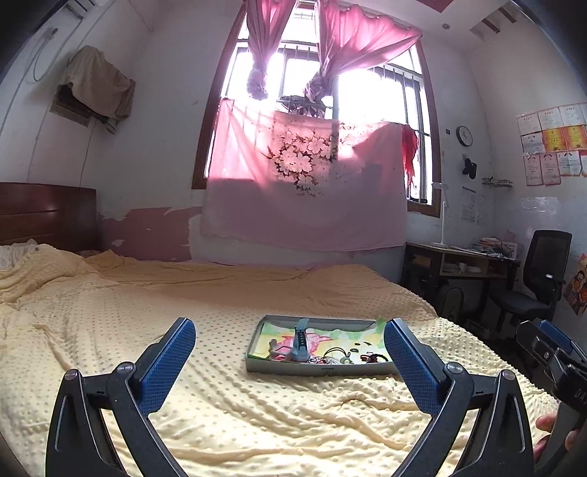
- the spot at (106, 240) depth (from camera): 133 centimetres
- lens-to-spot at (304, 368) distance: 40 centimetres
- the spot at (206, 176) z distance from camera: 132 centimetres
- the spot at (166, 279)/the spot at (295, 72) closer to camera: The spot at (166, 279)
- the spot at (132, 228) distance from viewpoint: 134 centimetres
